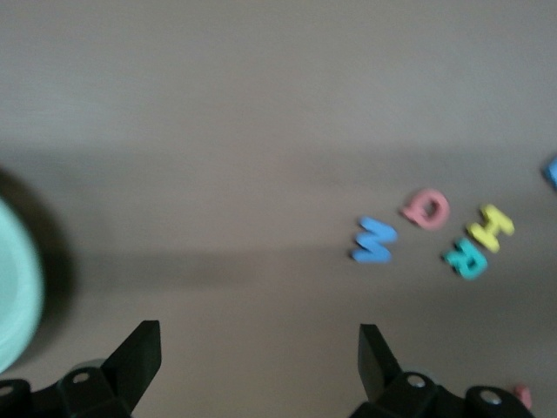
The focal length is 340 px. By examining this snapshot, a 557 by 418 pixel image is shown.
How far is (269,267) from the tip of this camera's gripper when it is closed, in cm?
13.1

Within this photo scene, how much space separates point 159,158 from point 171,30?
0.094 metres

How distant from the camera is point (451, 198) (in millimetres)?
296

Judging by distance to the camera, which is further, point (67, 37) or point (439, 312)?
point (439, 312)

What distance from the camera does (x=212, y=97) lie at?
0.261 meters

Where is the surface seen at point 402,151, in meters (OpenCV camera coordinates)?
(0.102, -0.051, 0.283)

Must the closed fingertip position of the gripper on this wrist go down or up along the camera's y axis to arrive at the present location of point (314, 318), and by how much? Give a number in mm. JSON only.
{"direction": "down", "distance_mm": 34}

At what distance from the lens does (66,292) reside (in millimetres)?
281

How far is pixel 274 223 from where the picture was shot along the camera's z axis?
286 mm

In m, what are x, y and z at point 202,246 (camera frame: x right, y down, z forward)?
(-0.066, 0.028, 0.285)

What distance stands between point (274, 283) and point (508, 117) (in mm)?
246

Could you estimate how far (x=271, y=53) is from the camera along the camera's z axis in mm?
258

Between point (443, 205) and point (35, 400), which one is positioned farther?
point (443, 205)

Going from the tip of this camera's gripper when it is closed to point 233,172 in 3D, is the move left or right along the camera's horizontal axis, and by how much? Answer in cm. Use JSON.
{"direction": "left", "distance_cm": 2.8}

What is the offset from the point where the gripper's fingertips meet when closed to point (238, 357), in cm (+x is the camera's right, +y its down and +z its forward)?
(-2.9, 7.1, 14.5)

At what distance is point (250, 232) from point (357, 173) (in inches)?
4.04

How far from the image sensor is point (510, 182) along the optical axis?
0.298m

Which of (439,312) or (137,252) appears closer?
(137,252)

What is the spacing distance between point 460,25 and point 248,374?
349mm

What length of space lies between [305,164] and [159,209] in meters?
0.125

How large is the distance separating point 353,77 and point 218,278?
0.200 m

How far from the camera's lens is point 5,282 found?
10.47 inches

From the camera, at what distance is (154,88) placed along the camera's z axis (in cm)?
25.5

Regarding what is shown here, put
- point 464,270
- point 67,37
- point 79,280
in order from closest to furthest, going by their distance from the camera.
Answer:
1. point 67,37
2. point 79,280
3. point 464,270

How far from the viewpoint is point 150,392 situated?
1.010ft

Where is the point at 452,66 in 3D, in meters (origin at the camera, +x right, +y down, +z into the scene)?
(0.140, -0.119, 0.272)

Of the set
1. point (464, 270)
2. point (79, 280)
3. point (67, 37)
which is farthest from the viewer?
point (464, 270)
